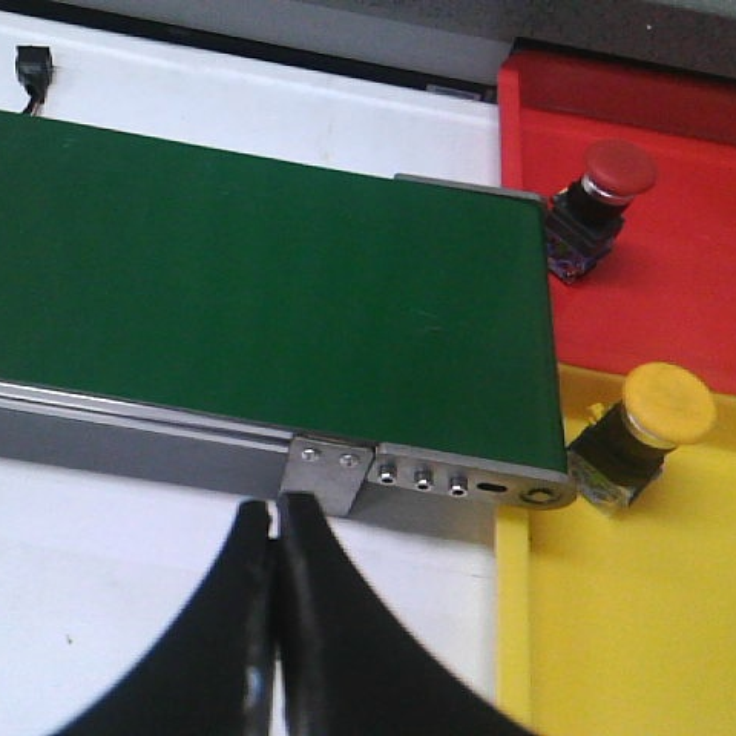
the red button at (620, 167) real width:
4cm
